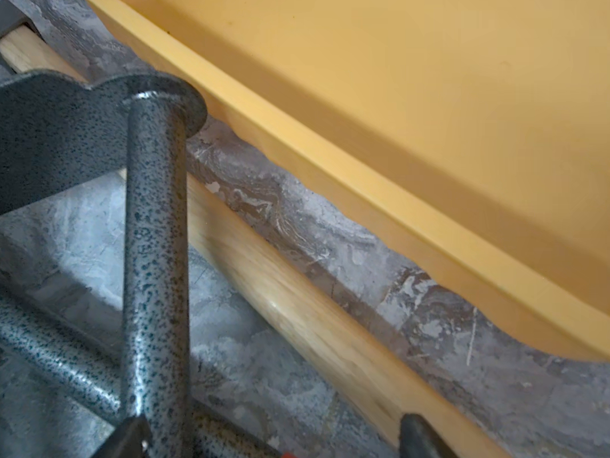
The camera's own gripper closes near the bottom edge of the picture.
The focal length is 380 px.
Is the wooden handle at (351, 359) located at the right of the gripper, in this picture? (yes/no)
Yes
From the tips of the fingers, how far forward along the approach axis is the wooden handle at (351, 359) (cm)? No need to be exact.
4cm
